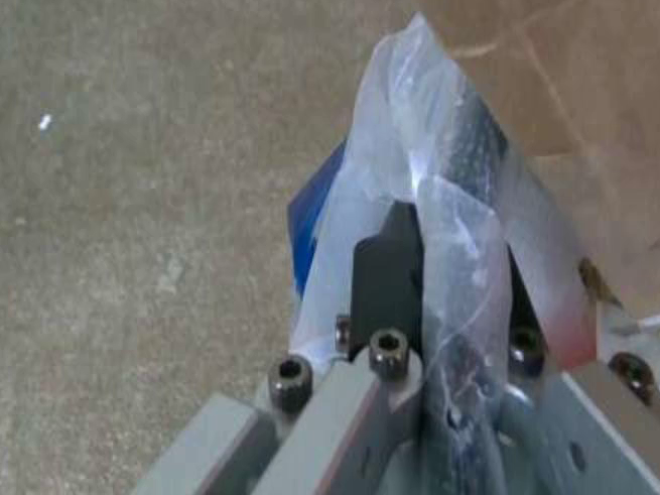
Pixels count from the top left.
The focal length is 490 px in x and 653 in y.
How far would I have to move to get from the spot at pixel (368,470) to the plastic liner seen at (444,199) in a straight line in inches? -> 2.0
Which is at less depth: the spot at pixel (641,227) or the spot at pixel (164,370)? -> spot at pixel (641,227)
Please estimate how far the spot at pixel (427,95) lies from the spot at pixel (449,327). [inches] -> 2.1
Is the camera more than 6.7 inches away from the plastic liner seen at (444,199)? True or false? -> False
